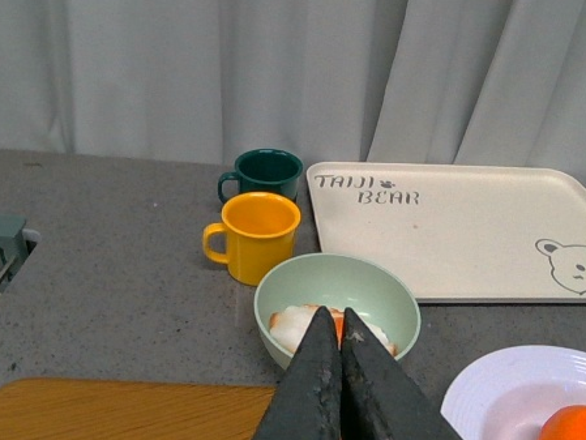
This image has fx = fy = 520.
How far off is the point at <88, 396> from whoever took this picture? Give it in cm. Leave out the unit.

38.8

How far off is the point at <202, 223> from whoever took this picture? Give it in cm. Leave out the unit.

61.0

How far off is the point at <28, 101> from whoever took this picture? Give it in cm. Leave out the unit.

68.5

